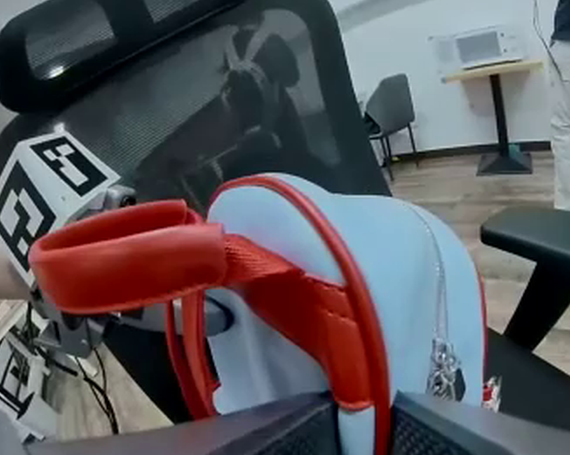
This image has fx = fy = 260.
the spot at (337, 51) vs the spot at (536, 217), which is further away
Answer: My answer is the spot at (337, 51).
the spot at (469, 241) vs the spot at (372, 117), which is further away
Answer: My answer is the spot at (372, 117).
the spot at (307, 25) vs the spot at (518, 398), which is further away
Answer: My answer is the spot at (307, 25).
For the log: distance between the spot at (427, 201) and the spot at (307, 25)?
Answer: I'd say 164.2 centimetres.
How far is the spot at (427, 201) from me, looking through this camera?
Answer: It's roughly 166.8 centimetres from the lens.
